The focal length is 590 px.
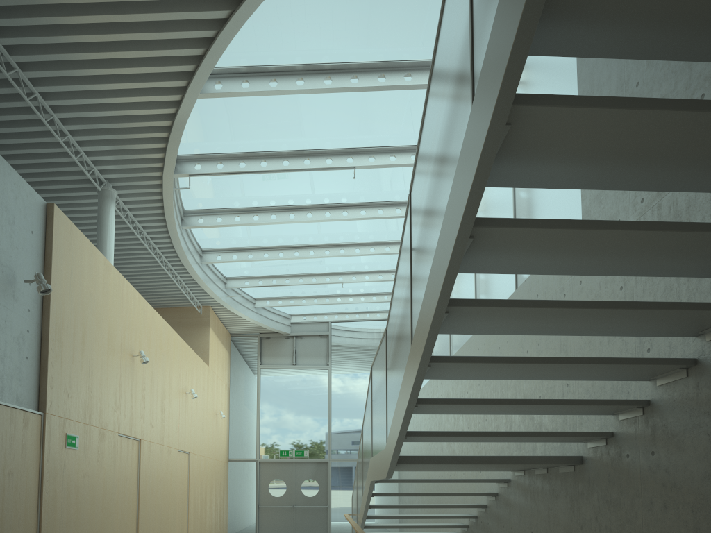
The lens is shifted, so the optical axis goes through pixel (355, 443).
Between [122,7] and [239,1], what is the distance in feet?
3.19

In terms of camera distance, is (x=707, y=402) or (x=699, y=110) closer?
(x=699, y=110)

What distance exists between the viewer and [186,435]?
37.0 feet

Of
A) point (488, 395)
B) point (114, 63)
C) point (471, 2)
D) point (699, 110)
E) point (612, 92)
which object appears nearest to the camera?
point (699, 110)

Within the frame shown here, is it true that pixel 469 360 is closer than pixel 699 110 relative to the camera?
No

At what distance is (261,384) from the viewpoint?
16.5 meters

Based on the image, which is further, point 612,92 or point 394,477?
point 394,477

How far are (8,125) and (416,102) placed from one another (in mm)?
4627

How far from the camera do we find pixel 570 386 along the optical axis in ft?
16.2

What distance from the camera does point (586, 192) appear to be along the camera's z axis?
465cm

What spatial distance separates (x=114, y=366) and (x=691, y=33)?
699 cm

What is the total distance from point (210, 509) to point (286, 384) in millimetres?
4542

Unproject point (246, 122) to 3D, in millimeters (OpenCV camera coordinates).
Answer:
(-1359, -4011, 7379)

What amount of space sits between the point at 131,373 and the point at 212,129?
3331mm

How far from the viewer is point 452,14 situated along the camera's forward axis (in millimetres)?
2385

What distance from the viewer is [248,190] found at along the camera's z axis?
915 cm

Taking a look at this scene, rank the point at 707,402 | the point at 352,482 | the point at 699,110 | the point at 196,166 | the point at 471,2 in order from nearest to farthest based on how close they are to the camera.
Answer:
the point at 699,110 < the point at 471,2 < the point at 707,402 < the point at 196,166 < the point at 352,482

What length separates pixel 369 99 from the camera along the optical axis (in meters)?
7.11

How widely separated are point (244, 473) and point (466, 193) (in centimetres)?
1472

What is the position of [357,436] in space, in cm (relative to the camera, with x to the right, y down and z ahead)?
(5, -19, 1651)

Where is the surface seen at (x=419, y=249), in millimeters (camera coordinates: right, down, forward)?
(348, -1048, 3193)

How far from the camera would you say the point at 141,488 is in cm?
851

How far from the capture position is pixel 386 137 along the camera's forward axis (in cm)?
794
